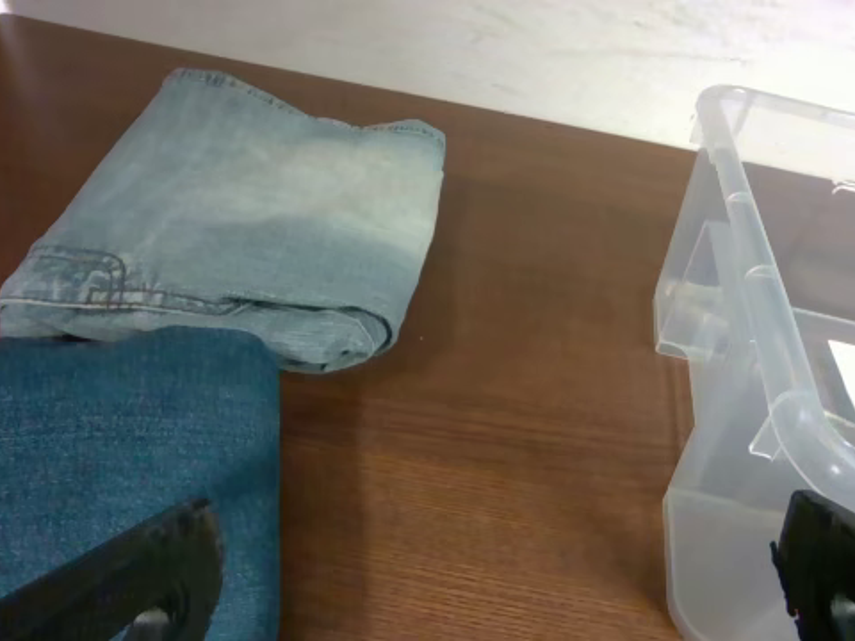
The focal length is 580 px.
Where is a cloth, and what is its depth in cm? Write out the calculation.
Pixel: (248, 219)
Edge pixels: (74, 199), (429, 241)
Apparent size = √((429 - 74)² + (241 - 199)²) = 357 px
True size ≈ 18.8 cm
Depth = focal length × true size / apparent size = 580 × 18.8 / 357 = 30.5 cm
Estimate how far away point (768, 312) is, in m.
0.168
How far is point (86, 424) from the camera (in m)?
0.191
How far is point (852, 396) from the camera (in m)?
0.349
